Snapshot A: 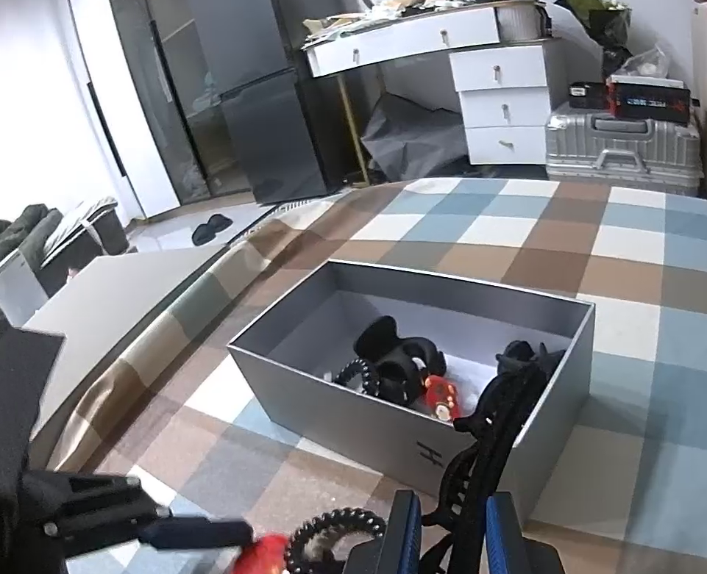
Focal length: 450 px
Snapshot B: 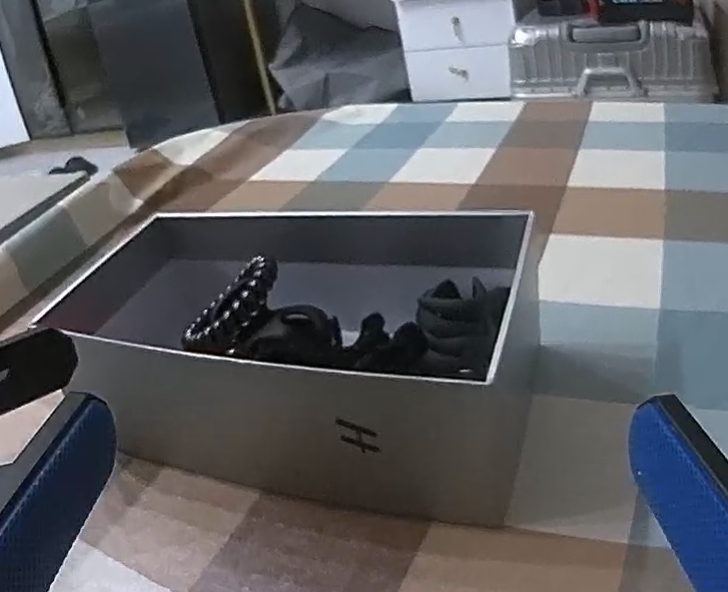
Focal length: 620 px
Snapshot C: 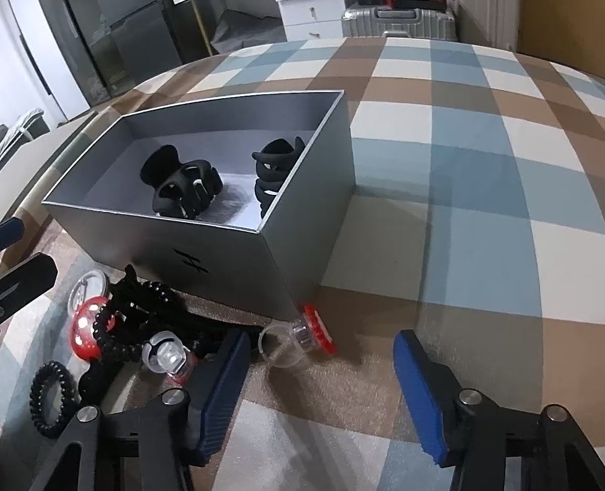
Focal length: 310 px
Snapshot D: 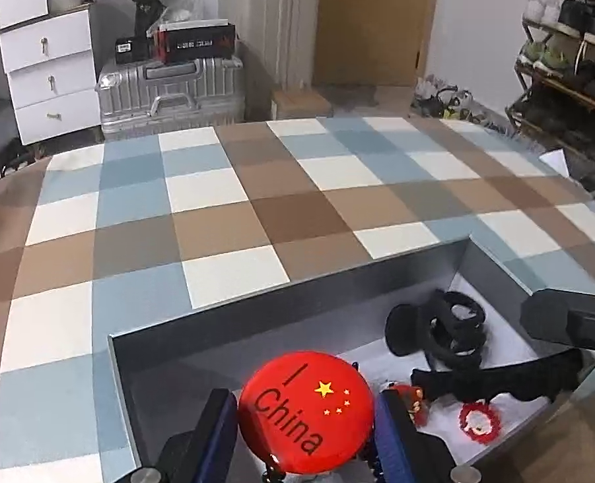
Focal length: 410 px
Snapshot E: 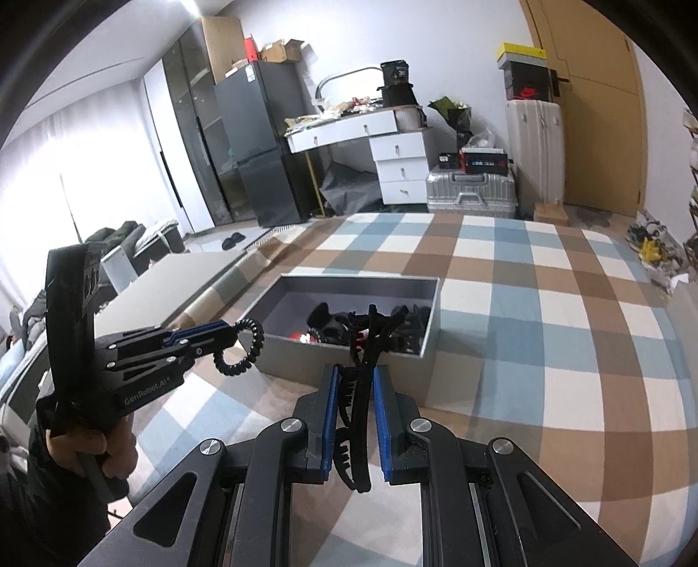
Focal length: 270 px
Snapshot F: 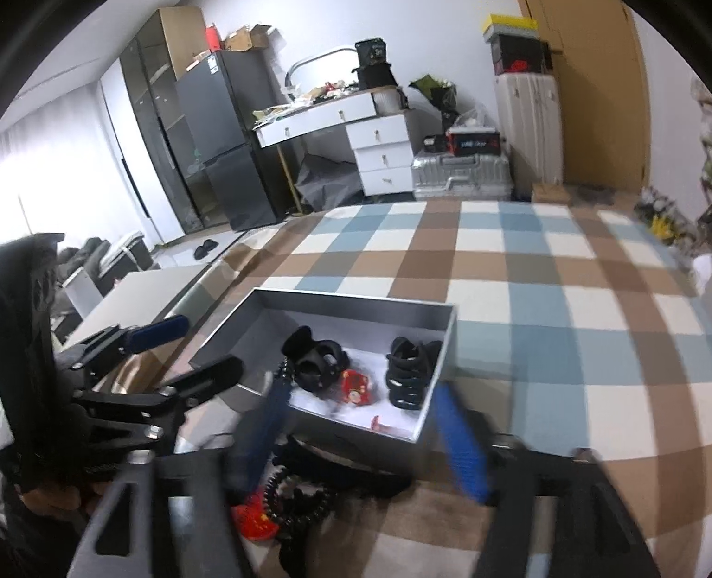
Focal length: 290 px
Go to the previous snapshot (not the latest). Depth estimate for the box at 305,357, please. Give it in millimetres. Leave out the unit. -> 220
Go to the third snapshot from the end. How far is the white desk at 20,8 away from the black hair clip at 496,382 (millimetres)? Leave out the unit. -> 1555
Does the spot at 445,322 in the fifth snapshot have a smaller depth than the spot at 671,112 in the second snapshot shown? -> yes
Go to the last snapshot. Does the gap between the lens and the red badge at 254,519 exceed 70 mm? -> yes
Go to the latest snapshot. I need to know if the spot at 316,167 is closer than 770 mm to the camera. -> no
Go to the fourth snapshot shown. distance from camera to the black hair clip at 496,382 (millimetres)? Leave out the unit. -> 145
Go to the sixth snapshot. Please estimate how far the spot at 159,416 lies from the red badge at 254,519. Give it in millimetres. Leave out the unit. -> 106
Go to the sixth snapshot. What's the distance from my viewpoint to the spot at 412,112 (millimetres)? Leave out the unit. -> 1443
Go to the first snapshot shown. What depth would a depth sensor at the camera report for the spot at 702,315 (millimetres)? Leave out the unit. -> 248
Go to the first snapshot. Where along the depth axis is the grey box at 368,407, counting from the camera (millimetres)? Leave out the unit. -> 196
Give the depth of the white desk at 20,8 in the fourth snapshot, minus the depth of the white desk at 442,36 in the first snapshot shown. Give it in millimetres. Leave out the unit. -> -475
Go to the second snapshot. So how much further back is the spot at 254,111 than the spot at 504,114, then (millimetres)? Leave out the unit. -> 1624
